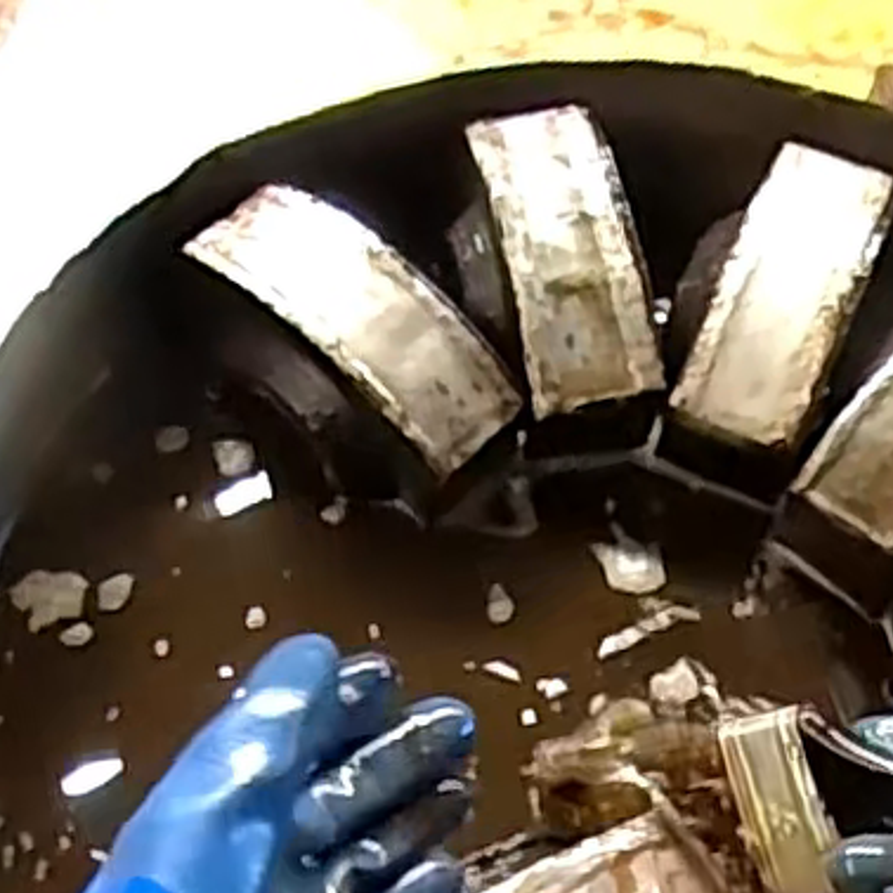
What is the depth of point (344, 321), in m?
0.586
